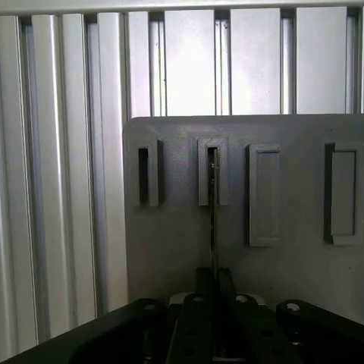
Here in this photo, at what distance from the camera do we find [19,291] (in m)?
0.192

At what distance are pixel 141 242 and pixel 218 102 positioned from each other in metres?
0.096

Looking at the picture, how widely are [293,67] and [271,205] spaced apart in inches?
3.37

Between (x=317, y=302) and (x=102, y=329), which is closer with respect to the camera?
(x=102, y=329)

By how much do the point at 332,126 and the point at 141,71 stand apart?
11.8cm

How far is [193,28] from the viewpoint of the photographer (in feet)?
0.586

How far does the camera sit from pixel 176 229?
17.7 centimetres

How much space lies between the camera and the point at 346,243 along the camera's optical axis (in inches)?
6.47

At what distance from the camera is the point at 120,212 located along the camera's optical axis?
185mm

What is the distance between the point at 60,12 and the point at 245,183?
15.2 centimetres

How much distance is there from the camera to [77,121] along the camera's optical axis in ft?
0.608

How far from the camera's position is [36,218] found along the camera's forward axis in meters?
0.191

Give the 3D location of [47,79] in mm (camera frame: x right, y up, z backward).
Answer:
(-82, 63, -184)

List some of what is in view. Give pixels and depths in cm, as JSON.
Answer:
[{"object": "table", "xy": [40, 190], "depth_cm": 19.0}, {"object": "ram", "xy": [213, 220], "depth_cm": 17.2}, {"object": "grey holder", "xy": [202, 174], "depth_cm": 15.9}]

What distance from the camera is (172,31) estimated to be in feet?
0.589

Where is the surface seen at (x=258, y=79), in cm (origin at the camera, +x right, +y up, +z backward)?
(4.6, 6.2, -17.9)

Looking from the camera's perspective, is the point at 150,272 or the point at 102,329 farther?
the point at 150,272

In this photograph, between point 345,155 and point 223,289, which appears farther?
point 345,155
